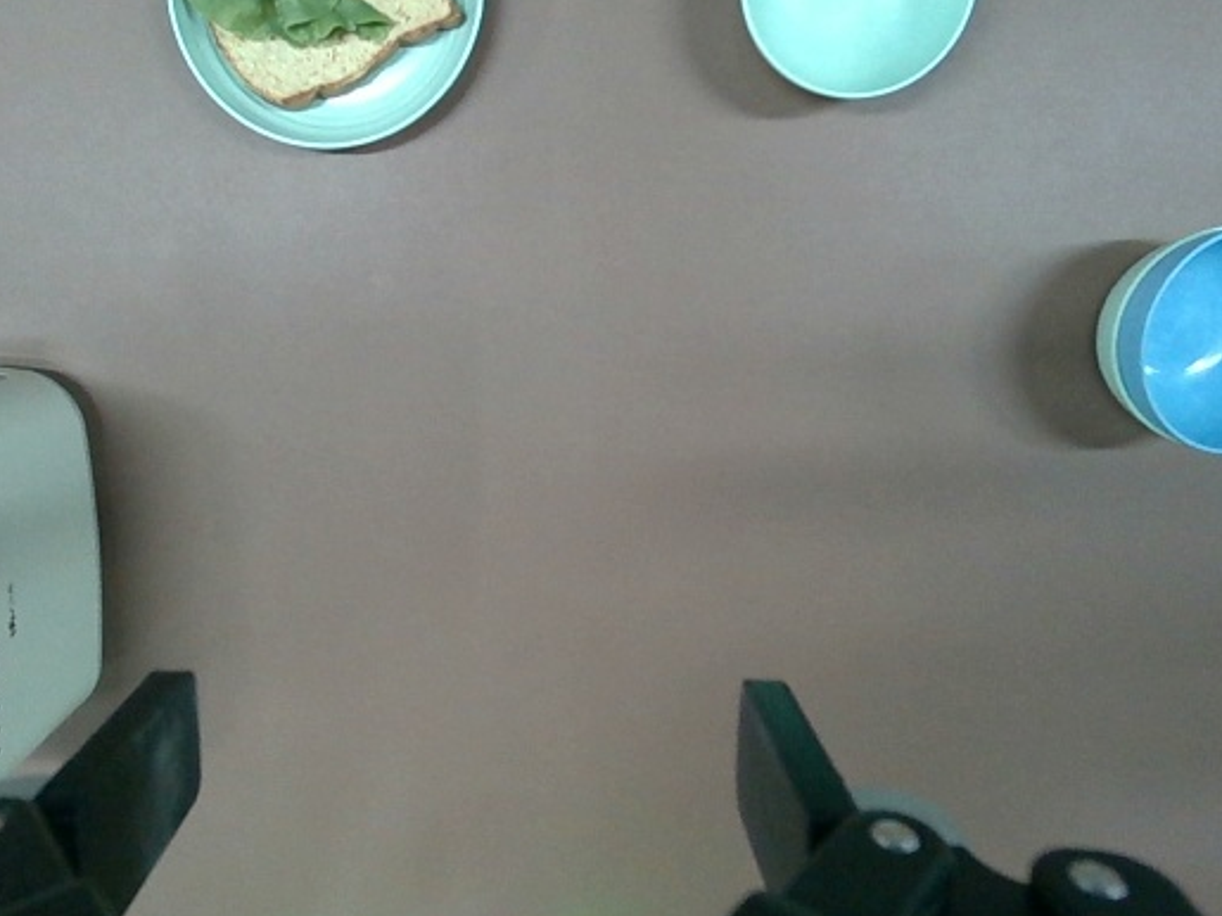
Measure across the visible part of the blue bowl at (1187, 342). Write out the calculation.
True size ≈ 12.4 cm
Edges: (1187, 238), (1187, 444)
Apparent size = 444 - 238 = 206 px
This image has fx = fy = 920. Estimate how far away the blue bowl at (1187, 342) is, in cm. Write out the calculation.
Distance from the camera = focal length * true size / apparent size = 920 * 12.4 / 206 = 55.4 cm
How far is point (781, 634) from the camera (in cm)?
63.4
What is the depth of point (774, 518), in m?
0.624
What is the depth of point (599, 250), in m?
0.605
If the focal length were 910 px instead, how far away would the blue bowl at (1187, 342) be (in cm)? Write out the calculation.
Distance from the camera = focal length * true size / apparent size = 910 * 12.4 / 206 = 54.8 cm
